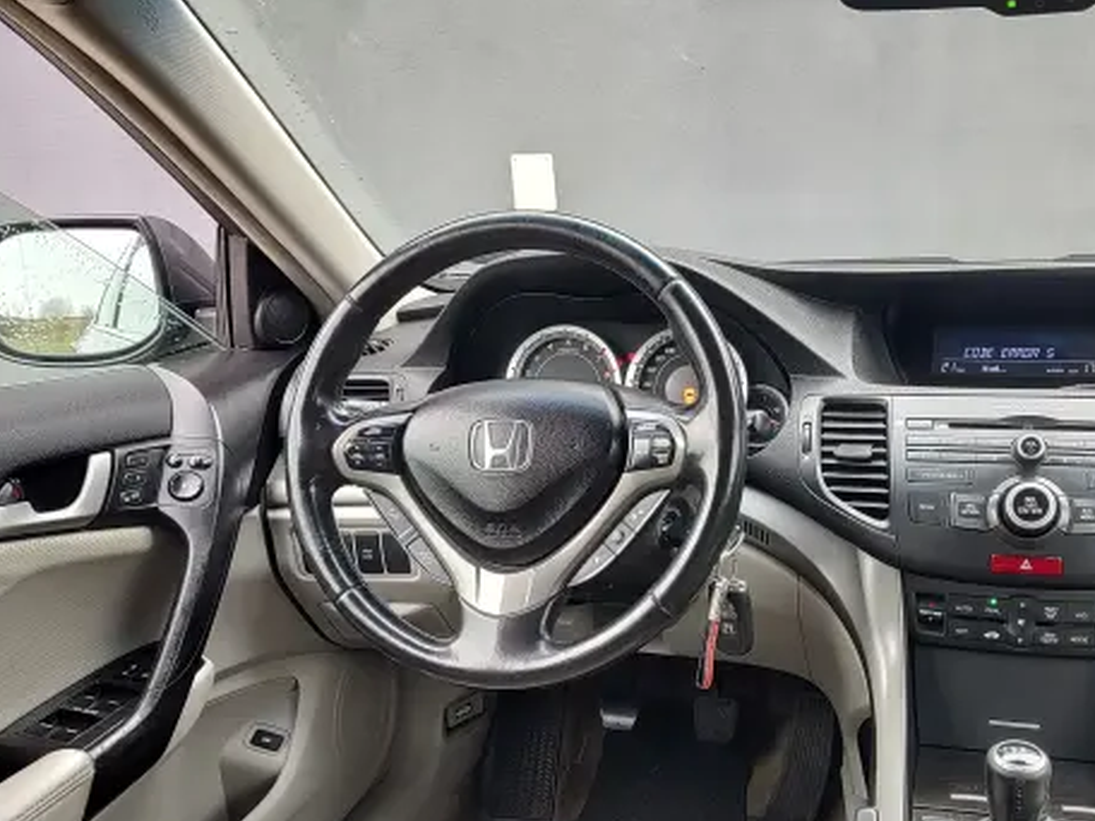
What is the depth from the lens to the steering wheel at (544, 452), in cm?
82.3
